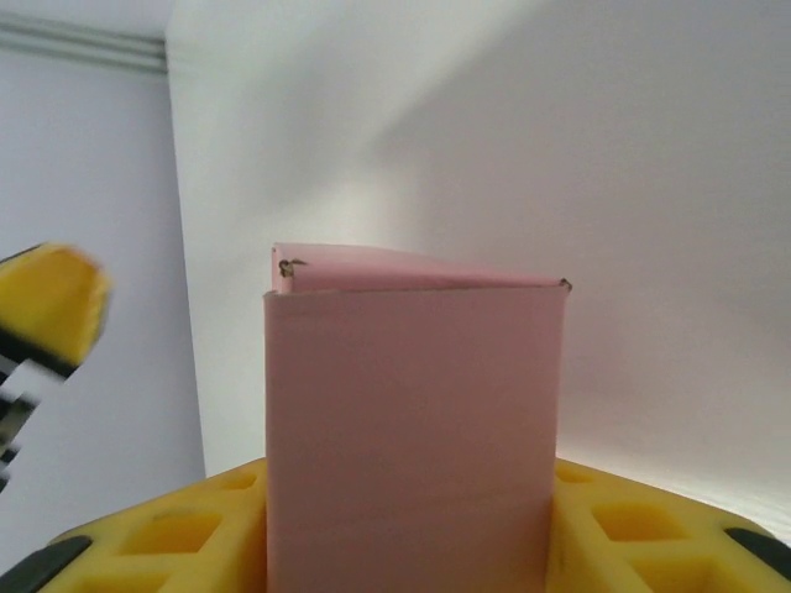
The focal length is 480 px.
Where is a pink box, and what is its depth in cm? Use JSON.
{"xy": [413, 365], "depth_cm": 6.3}
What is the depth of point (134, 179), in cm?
64.5
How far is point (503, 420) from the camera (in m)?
0.07
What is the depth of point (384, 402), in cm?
6.3
